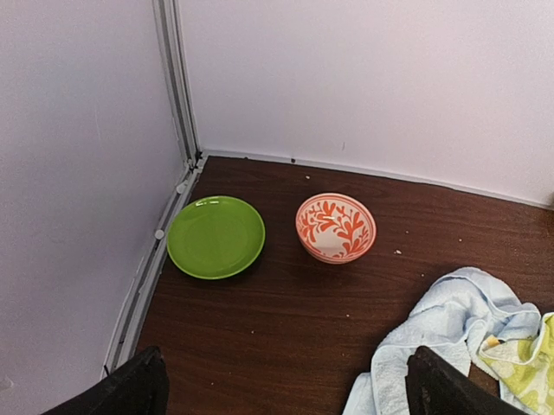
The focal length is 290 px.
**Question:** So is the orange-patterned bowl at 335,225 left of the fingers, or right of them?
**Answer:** Right.

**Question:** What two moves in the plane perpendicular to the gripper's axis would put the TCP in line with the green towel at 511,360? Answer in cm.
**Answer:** 31.2 cm to the right, 21.3 cm down.

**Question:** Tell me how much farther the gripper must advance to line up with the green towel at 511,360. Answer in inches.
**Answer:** 4.6 in.

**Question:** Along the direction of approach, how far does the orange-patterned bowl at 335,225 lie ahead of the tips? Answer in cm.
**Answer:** 34.2 cm.

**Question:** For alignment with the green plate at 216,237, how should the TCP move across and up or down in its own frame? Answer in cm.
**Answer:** 10.8 cm to the left, 12.3 cm down.

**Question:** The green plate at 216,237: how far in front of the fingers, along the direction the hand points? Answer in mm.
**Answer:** 322 mm.

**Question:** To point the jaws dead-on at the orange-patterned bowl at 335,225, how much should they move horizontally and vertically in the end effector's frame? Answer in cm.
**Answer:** 7.5 cm to the right, 11.1 cm down.

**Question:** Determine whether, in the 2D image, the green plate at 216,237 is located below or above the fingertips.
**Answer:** Above.

